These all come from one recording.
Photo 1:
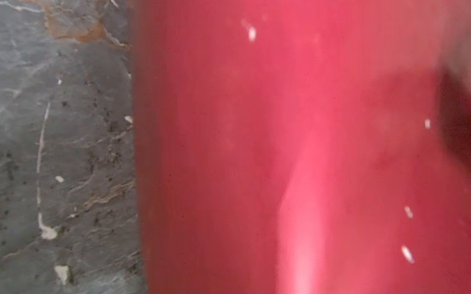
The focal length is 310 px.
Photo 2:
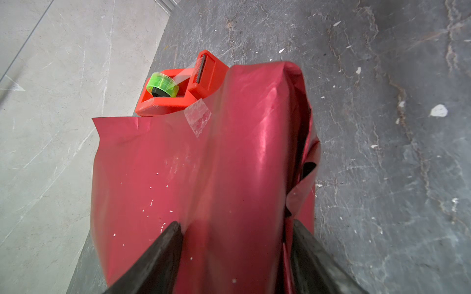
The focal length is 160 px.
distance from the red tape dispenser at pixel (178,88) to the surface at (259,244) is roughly 19.9 cm
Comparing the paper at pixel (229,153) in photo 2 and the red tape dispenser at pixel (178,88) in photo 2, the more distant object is the red tape dispenser.
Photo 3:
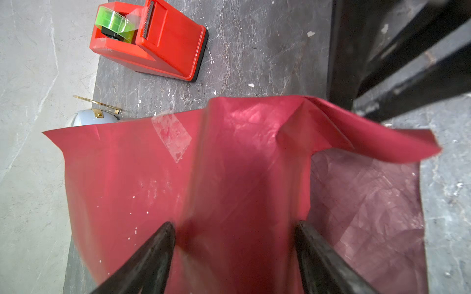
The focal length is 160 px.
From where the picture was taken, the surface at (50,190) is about 36.5 cm away.
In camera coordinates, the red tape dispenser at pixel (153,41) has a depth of 15.5 cm.
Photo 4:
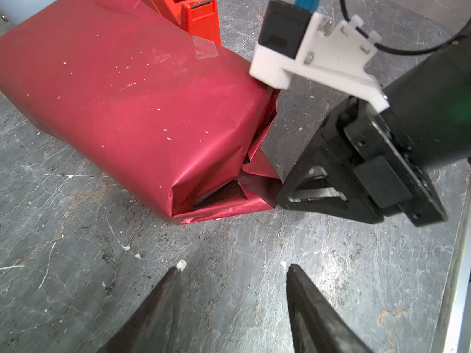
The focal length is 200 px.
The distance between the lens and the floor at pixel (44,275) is 16.4 cm.
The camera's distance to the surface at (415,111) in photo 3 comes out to 9.9 cm.
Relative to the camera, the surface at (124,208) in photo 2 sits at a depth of 13.6 cm.
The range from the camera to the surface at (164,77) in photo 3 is 24.0 cm.
